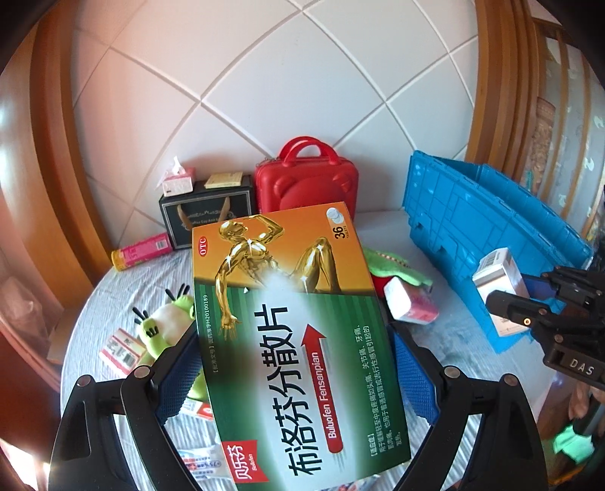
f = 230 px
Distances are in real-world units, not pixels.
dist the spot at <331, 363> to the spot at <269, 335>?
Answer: ~2.9 centimetres
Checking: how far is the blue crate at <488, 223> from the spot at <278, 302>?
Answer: ~50.4 centimetres
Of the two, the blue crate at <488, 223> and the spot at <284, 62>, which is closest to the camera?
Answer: The blue crate at <488, 223>
